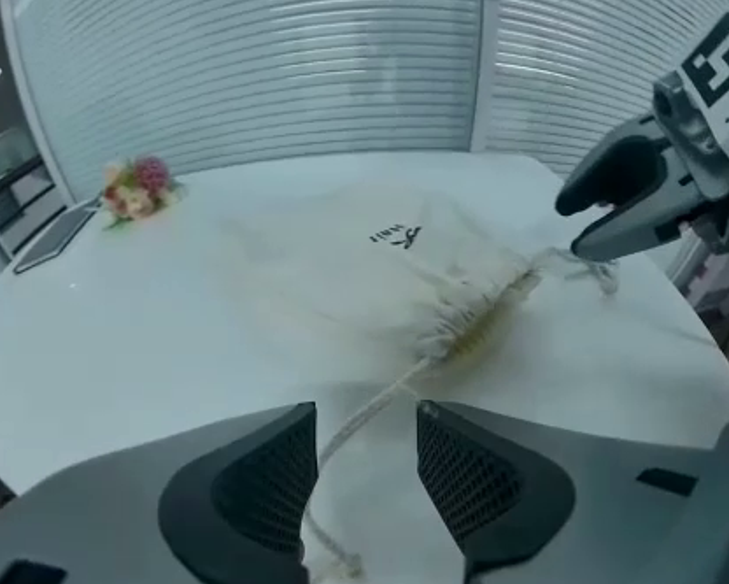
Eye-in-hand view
[request] Now determine: the point at (230, 441) or the point at (470, 255), which is farther from the camera?
A: the point at (230, 441)
B: the point at (470, 255)
[reply] B
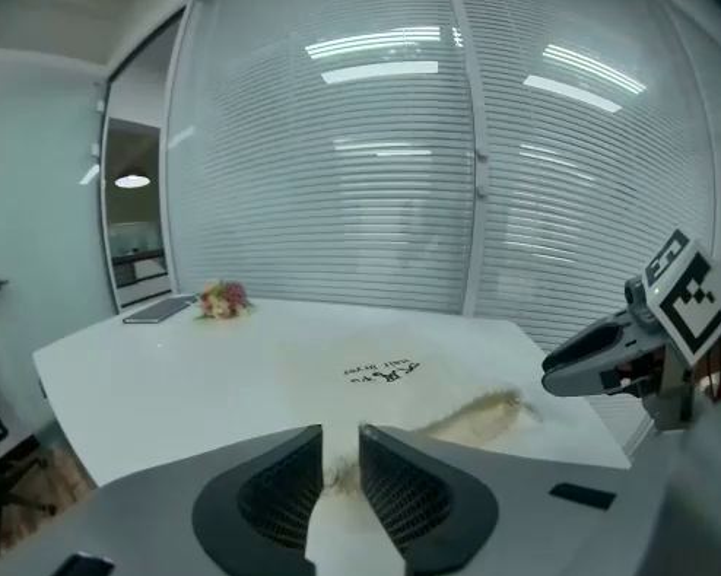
[request] Now determine: the point at (257, 368) or the point at (352, 403), which is farther from the camera?
A: the point at (352, 403)
B: the point at (257, 368)
[reply] B
